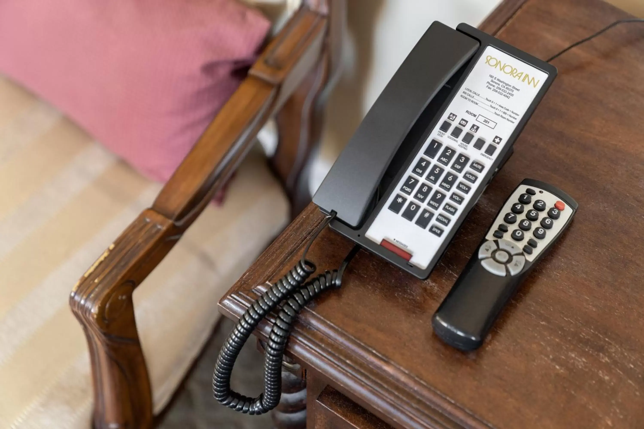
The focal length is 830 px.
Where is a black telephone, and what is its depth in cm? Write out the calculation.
Position in the image: (409, 176)
Opposite edges: (222, 401), (509, 47)
Apparent size = √((509 - 222)² + (401 - 47)²) = 456 px
Physical size ≈ 35.2 cm
Distance from the camera = focal length · physical size / apparent size = 830 · 35.2 / 456 = 64.1 cm
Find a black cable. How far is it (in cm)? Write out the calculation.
Position in the image: (278, 329)
Opposite edges: (226, 404), (334, 212)
Apparent size = √((334 - 226)² + (404 - 212)²) = 220 px
Physical size ≈ 16.6 cm
Distance from the camera = focal length · physical size / apparent size = 830 · 16.6 / 220 = 62.6 cm
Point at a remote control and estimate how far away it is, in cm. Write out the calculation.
Position in the image: (503, 262)
Opposite edges: (446, 342), (556, 188)
Apparent size = √((556 - 446)² + (342 - 188)²) = 189 px
Physical size ≈ 14.2 cm
Distance from the camera = focal length · physical size / apparent size = 830 · 14.2 / 189 = 62.4 cm
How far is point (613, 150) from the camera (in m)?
0.721
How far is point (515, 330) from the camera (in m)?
0.616
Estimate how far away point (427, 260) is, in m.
0.627
